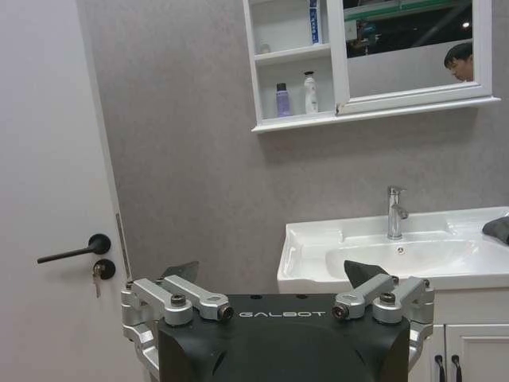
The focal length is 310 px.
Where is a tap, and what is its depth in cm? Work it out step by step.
Position in the image: (398, 214)
Opposite edges: (388, 212), (408, 212)
Span in pixels = 408 - 388 = 20 px
True span ≈ 4.9 cm
Distance from the camera = focal length × true span / span in pixels = 310 × 4.9 / 20 = 76.0 cm
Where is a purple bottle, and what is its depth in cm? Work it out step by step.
Position in the image: (281, 95)
Opposite edges: (281, 83), (284, 116)
Span in pixels = √((284 - 281)² + (116 - 83)²) = 33 px
True span ≈ 8.3 cm
Distance from the camera = focal length × true span / span in pixels = 310 × 8.3 / 33 = 78.0 cm
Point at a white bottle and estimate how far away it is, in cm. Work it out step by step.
Position in the image: (310, 85)
Opposite edges: (309, 71), (312, 113)
Span in pixels = √((312 - 309)² + (113 - 71)²) = 42 px
True span ≈ 10.2 cm
Distance from the camera = focal length × true span / span in pixels = 310 × 10.2 / 42 = 75.3 cm
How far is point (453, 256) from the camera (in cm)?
72.6
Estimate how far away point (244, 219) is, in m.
0.934
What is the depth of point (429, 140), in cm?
79.8
